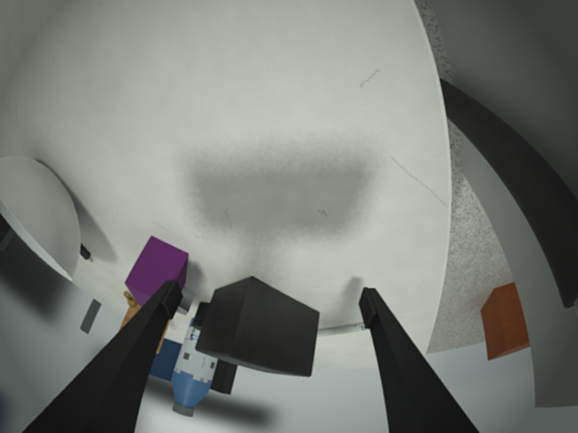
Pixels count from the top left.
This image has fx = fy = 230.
<question>Could you estimate how far the bolt at pixel [130, 299] is from the camera? No need to be exact. Write numbers in words.</question>
<answer>Twenty-eight centimetres</answer>
<question>I'd like to know which is nearer the camera: pixel [77, 122] or the bottle at pixel [191, 374].</question>
<answer>Pixel [77, 122]</answer>
<question>is the plug at pixel [85, 253] nearer to camera compared to the bowl at pixel [46, 212]
Answer yes or no.</question>
<answer>No</answer>
<question>Hey, which is nearer the camera, the pen at pixel [341, 329] or pixel [177, 240]?</question>
<answer>Pixel [177, 240]</answer>
<question>At what distance from the camera does the block at pixel [259, 329] appear? No need to be exact. Write numbers in words.</question>
<answer>Thirteen centimetres</answer>
